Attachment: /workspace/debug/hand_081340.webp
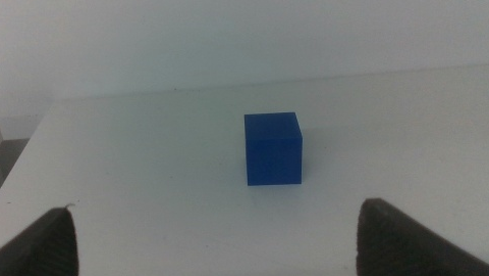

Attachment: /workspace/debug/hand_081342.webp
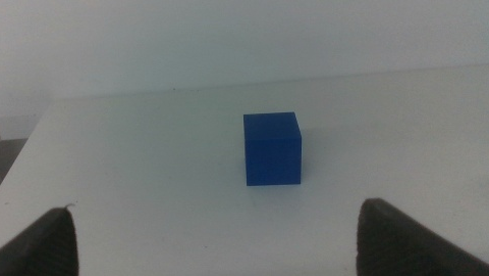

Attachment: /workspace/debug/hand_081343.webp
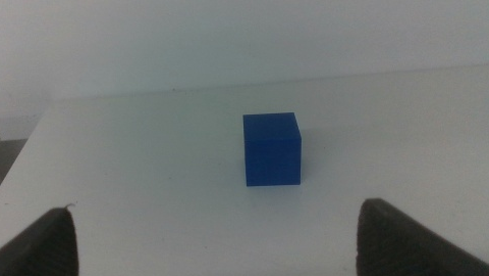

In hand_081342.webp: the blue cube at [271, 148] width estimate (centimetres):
5
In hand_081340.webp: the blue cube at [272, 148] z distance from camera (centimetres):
41
